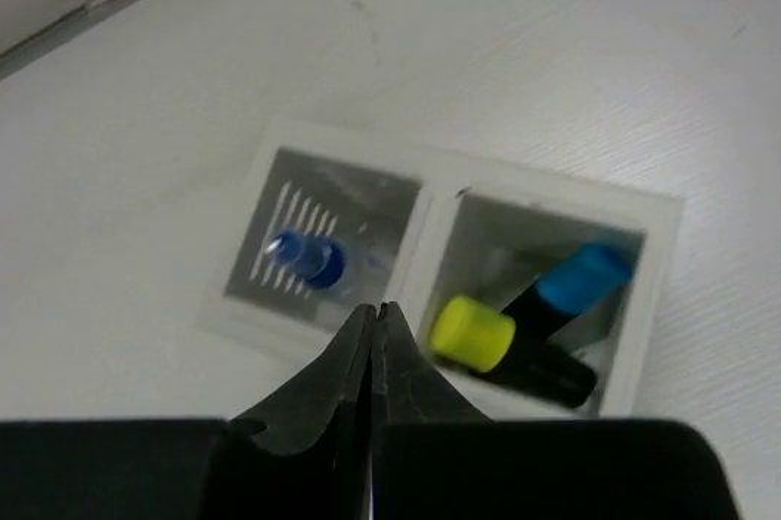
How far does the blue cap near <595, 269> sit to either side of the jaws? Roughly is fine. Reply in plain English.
The lateral shift required before the jaws line up with the blue cap near <595, 269> is 9 cm to the right.

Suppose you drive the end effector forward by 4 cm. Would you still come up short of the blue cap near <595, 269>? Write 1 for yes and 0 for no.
1

